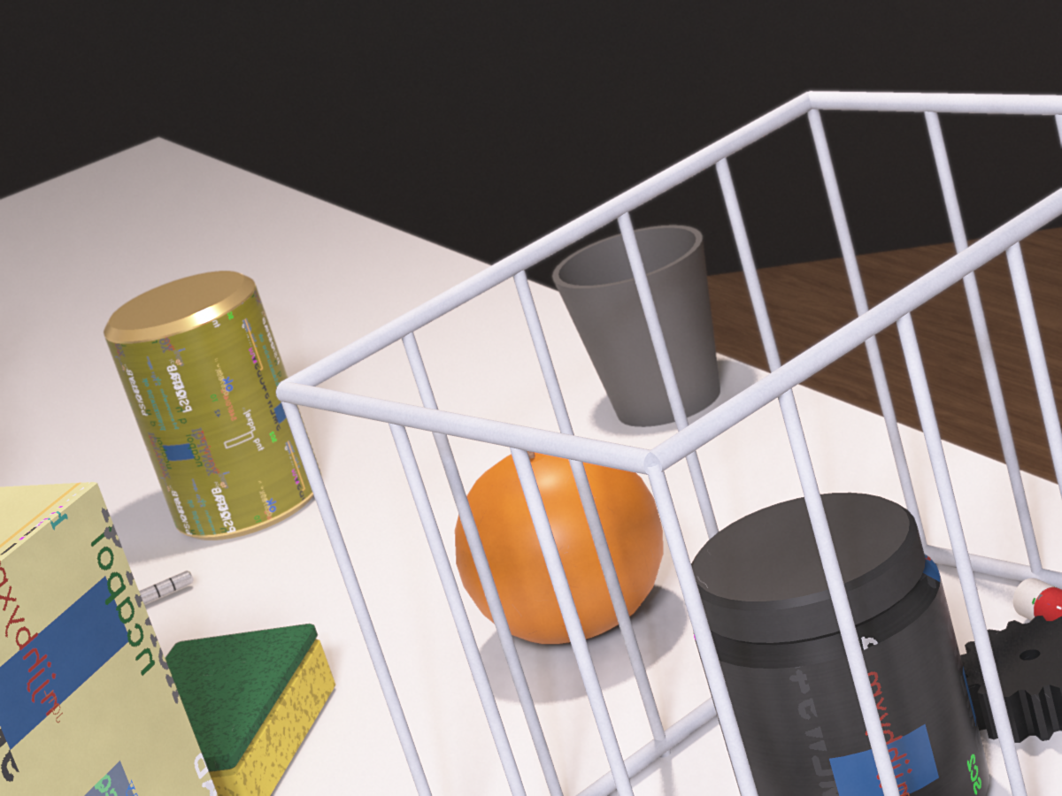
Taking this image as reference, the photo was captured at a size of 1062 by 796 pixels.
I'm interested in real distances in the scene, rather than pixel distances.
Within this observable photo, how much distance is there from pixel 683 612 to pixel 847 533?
20.7cm

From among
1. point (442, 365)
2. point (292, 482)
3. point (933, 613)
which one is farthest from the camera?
point (442, 365)

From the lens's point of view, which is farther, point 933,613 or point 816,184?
point 816,184

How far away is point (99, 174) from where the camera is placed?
74.90 inches

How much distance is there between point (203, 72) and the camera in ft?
12.12

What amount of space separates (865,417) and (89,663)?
408 mm

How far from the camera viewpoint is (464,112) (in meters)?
3.57

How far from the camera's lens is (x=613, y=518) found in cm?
90.4

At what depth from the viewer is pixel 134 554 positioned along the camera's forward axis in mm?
1151

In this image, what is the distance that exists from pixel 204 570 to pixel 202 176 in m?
0.74

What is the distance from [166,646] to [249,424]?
0.12 m

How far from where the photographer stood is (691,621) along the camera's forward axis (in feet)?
2.01

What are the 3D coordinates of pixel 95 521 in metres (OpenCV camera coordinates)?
(-0.141, 0.040, 0.784)

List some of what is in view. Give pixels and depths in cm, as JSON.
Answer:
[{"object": "cup", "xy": [626, 328], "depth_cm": 108.9}, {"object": "gear", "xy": [1021, 678], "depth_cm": 78.6}]

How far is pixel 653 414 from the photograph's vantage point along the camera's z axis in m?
1.11

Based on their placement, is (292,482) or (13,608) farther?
(292,482)

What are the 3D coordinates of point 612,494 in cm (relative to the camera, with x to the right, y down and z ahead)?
(3.1, 3.6, 90.8)

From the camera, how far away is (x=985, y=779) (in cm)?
75.4
